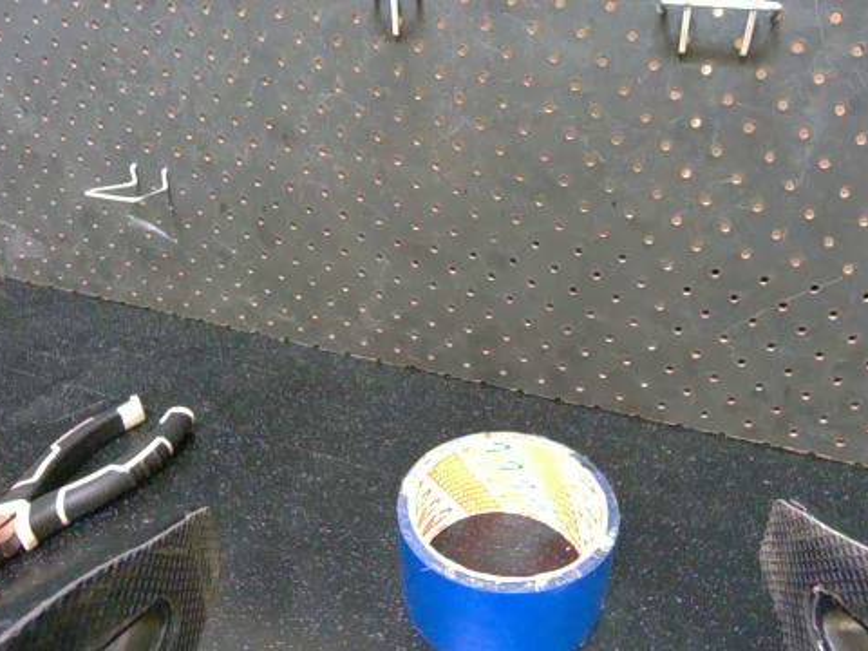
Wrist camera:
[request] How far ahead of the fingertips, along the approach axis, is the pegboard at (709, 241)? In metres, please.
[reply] 0.238 metres.
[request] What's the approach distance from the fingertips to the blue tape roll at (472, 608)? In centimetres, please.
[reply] 6.8 centimetres.
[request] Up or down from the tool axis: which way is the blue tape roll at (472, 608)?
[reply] Down.
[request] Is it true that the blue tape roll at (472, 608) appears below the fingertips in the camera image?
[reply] Yes.
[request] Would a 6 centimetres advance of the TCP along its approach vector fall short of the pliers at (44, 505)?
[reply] Yes.
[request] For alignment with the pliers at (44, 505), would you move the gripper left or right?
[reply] Left.
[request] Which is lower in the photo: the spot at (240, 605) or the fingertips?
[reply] The spot at (240, 605).
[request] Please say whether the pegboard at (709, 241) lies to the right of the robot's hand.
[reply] Yes.
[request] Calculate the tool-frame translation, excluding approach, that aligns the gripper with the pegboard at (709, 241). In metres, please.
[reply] 0.114 metres to the right, 0.036 metres down.
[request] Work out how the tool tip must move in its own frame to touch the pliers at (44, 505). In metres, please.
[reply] 0.217 metres to the left, 0.133 metres down, 0.131 metres forward.
